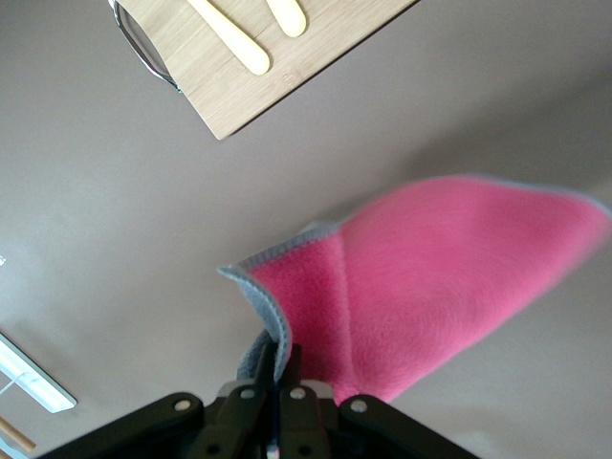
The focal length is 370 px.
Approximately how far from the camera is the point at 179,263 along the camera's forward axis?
0.511 m

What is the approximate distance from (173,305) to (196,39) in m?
0.374

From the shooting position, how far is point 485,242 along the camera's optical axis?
262mm

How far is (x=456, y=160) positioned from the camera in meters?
0.349

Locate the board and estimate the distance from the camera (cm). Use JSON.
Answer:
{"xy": [287, 68], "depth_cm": 33.8}

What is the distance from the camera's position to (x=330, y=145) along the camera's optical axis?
0.375 meters

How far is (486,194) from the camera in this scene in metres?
0.334

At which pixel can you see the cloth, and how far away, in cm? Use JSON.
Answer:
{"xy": [440, 277], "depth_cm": 23.0}

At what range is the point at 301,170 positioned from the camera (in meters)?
0.396

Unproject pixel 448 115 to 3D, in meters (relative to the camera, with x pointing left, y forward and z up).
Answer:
(-0.127, 0.332, 0.104)

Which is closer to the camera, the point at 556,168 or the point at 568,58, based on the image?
the point at 568,58

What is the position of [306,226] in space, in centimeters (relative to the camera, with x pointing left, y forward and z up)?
(0.2, 42.8, 0.6)

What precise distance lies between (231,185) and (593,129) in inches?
13.81

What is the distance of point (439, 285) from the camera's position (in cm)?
22.6

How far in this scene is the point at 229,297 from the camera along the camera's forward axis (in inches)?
20.40

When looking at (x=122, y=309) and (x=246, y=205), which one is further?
(x=122, y=309)

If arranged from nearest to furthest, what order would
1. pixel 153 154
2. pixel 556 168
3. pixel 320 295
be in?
pixel 320 295 < pixel 556 168 < pixel 153 154

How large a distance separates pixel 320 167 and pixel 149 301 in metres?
0.358

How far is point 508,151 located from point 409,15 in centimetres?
14.7
